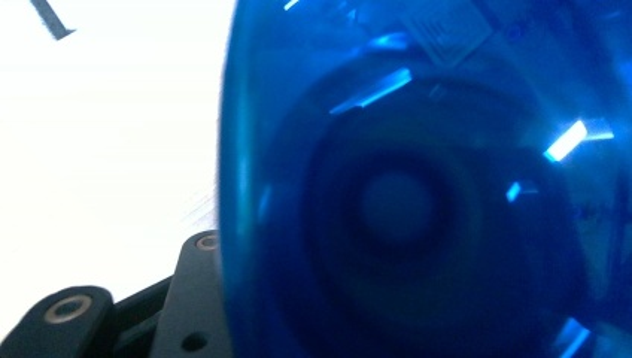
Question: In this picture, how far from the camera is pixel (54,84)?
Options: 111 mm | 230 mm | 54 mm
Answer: 230 mm

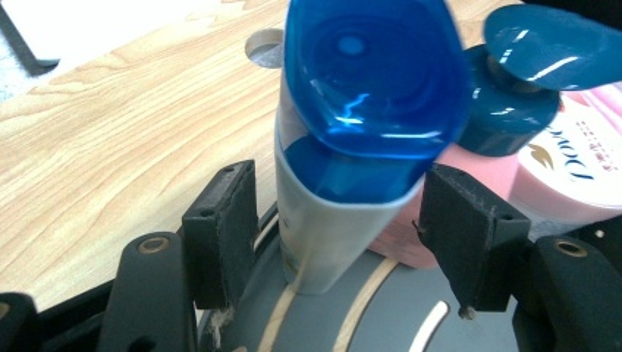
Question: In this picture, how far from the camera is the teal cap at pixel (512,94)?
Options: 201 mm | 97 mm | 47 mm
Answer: 97 mm

